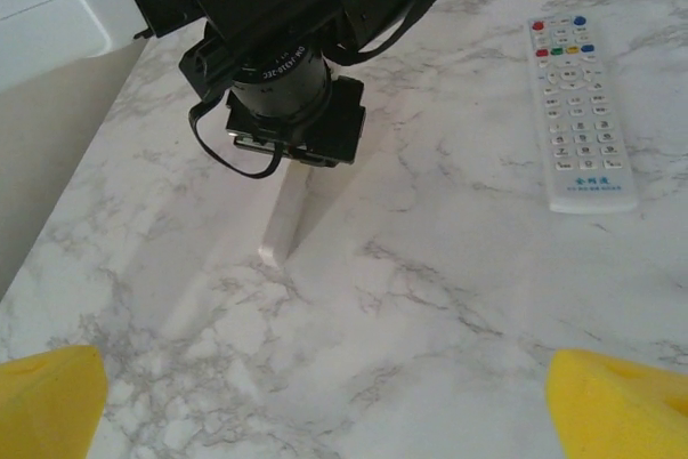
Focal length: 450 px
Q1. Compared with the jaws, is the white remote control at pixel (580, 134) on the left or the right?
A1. Right

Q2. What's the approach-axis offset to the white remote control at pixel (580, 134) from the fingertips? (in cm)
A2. 22.0 centimeters

